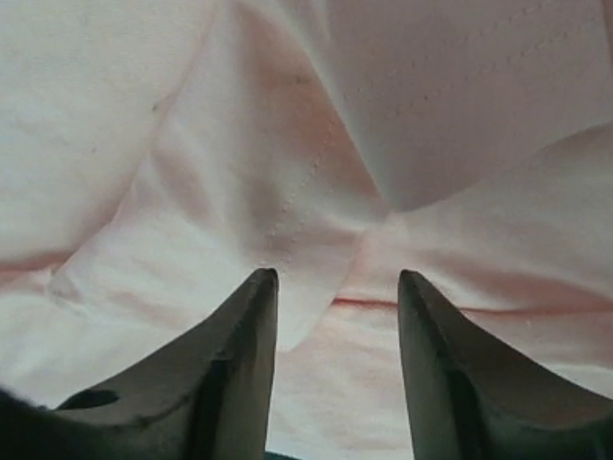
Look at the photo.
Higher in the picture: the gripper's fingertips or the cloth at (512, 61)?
The cloth at (512, 61) is higher in the picture.
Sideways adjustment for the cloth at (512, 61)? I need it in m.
About 0.036 meters to the right.
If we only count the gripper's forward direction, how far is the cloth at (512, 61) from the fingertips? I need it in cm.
The cloth at (512, 61): 2.0 centimeters.
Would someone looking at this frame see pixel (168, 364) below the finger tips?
Yes.
